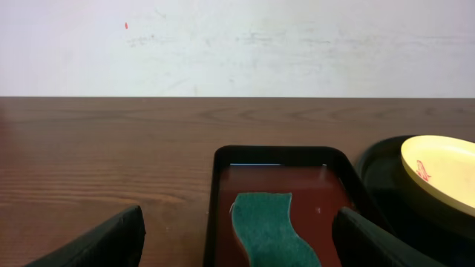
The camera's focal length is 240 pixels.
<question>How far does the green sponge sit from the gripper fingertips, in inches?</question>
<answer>6.3</answer>
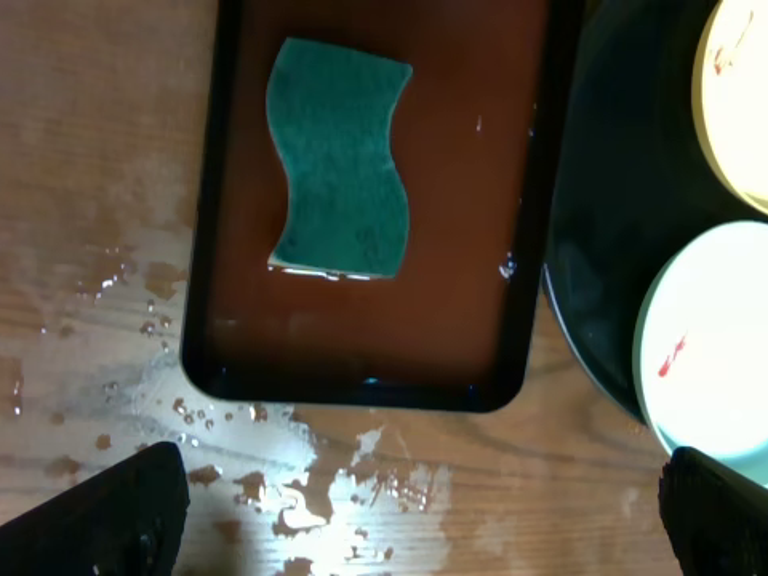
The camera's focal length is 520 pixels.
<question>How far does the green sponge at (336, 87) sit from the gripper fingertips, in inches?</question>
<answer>9.0</answer>
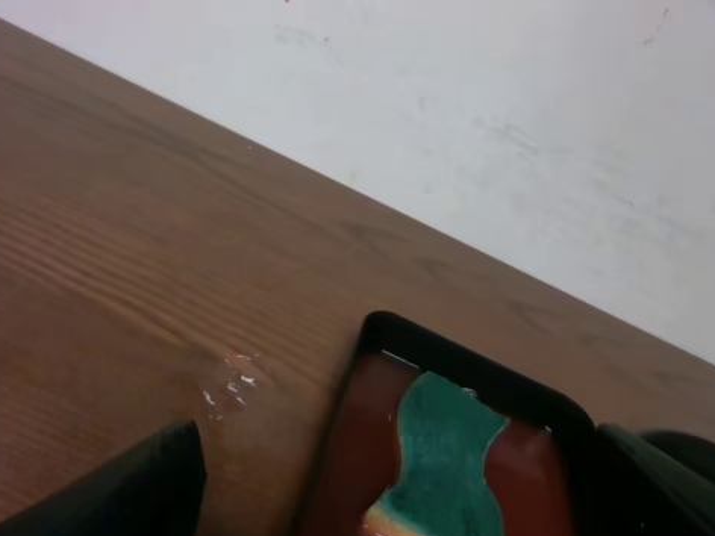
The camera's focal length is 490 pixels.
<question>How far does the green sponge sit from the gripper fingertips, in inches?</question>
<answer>7.9</answer>
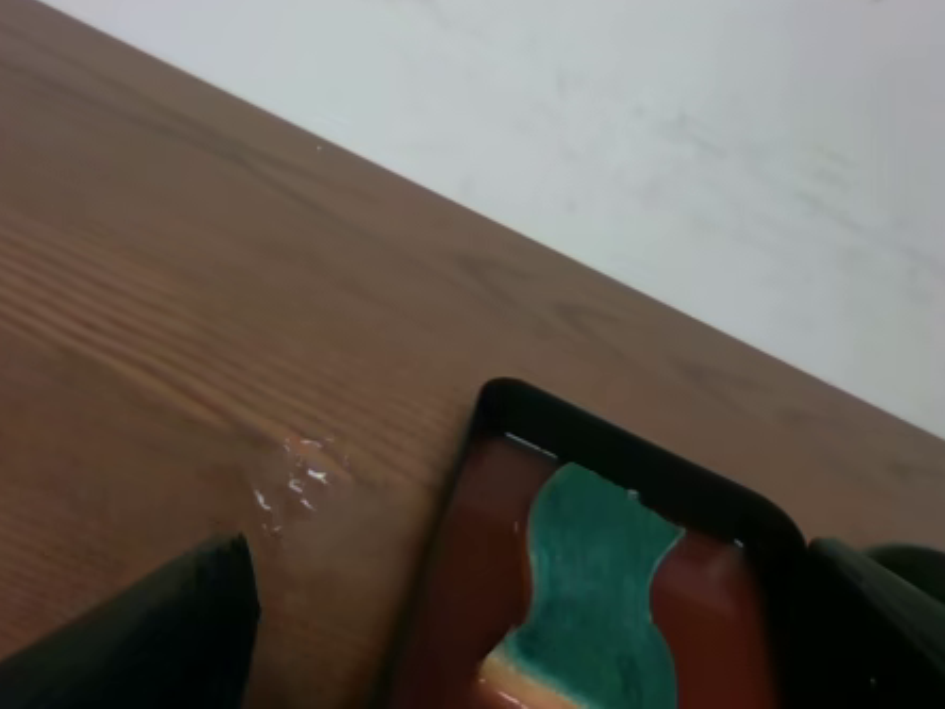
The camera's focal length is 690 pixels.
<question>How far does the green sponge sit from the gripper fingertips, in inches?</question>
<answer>7.9</answer>
